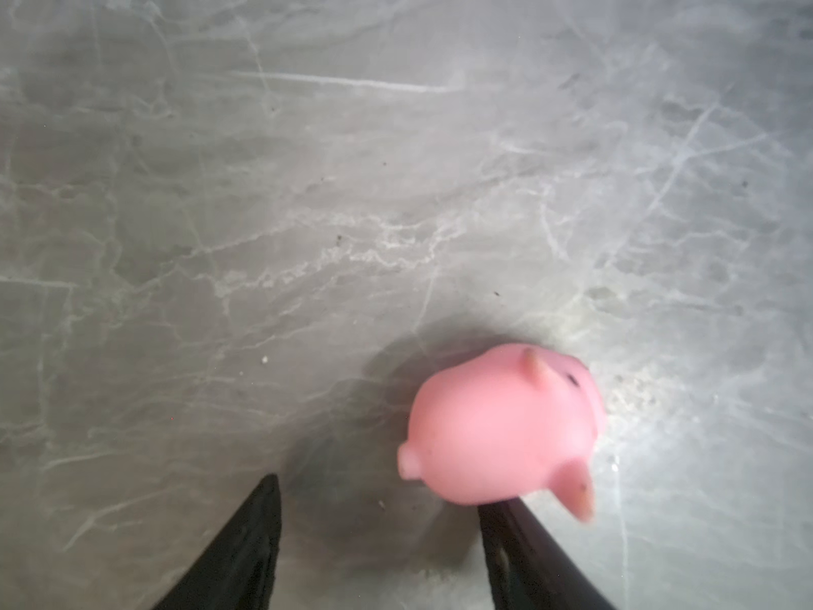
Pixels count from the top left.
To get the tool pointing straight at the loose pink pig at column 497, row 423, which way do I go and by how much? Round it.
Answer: 0.03 m right, then 0.03 m up
